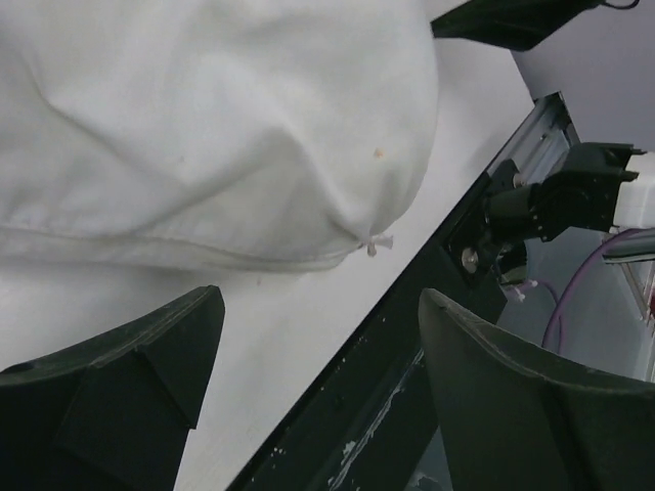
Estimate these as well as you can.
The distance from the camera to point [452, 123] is 0.477 metres.
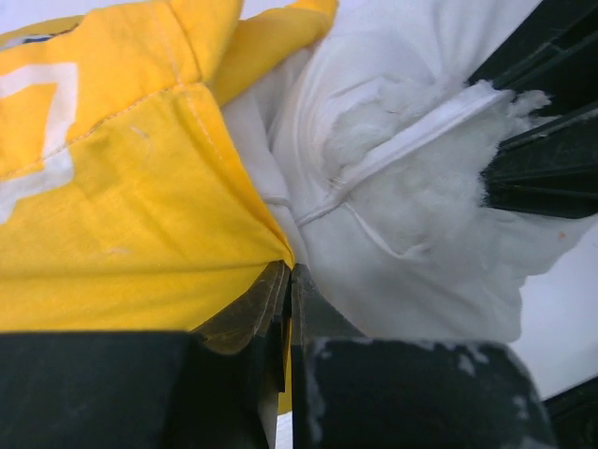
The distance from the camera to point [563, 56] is 0.122 metres.
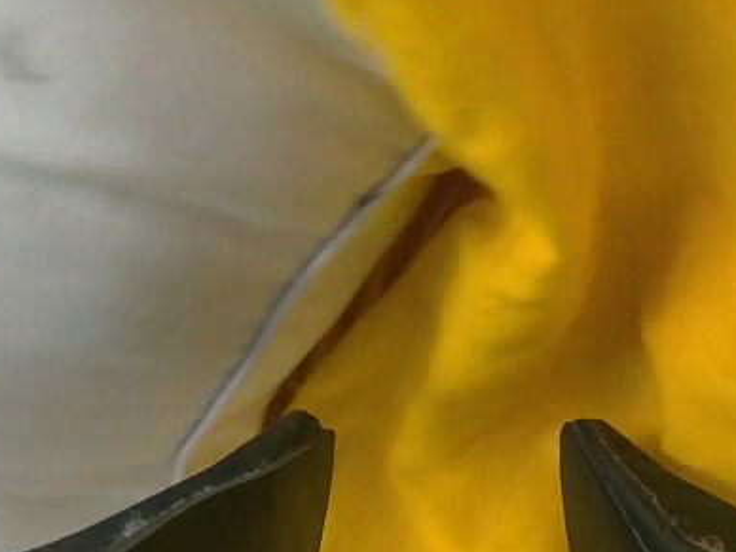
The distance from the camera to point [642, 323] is 0.144 metres.
